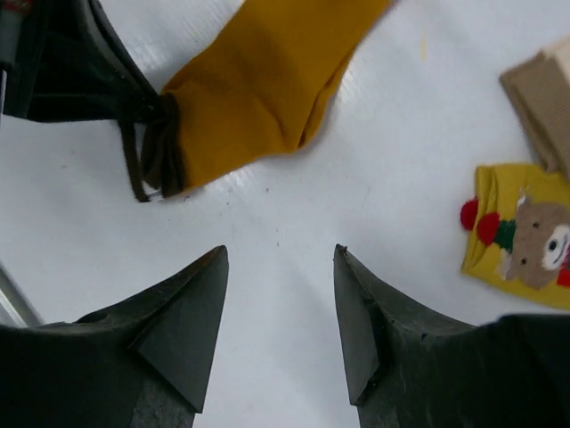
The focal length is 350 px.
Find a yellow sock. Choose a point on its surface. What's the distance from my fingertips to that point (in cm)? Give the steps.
Where the fingertips would meet: at (279, 255), depth: about 14.9 cm
Yellow sock: at (520, 236), depth: about 20.7 cm
Ahead = object depth - fingertip depth = 20.7 - 14.9 = 5.8 cm
Right of the fingertips: about 14.2 cm
Down from the fingertips: about -0.4 cm
Distance = sqrt(ahead^2 + right^2 + down^2) = sqrt(5.8^2 + 14.2^2 + (-0.4)^2) = 15.3 cm
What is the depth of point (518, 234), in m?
0.207
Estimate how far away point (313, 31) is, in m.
0.226
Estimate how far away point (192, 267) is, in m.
0.118
